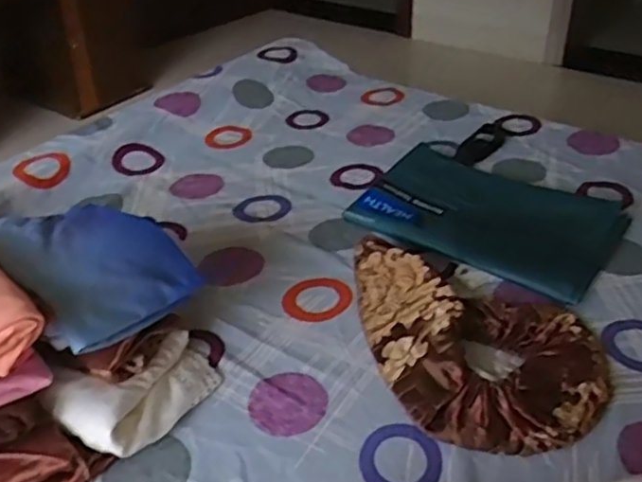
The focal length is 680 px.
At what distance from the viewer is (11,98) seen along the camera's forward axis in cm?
236.4

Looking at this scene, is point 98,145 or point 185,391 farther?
point 98,145

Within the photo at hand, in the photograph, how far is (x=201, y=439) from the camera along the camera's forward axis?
2.473ft

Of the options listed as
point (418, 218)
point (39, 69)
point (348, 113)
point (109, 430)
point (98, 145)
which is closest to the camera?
point (109, 430)

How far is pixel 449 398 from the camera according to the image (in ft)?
2.493

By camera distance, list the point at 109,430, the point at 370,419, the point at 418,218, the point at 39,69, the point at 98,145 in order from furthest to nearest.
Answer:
1. the point at 39,69
2. the point at 98,145
3. the point at 418,218
4. the point at 370,419
5. the point at 109,430

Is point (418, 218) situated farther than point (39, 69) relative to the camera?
No

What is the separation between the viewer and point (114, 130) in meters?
1.240

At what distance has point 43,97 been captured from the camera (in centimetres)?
235.0

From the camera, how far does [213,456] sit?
2.414ft

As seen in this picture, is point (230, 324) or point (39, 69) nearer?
point (230, 324)

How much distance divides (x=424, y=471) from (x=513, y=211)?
46.5 cm

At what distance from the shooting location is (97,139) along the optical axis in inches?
48.07

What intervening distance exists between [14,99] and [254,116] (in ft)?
4.608

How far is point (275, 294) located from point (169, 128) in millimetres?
511

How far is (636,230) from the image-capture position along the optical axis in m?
1.036

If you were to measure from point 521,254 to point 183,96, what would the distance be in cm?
74.8

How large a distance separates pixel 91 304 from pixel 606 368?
0.586 metres

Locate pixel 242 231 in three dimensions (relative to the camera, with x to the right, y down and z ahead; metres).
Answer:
(-0.122, -0.015, 1.057)

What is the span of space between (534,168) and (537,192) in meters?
0.116

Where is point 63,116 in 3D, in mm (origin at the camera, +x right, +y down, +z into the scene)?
(-929, -452, 2425)

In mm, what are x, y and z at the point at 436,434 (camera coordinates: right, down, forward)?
(123, 207, 738)

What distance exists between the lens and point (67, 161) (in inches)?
46.04
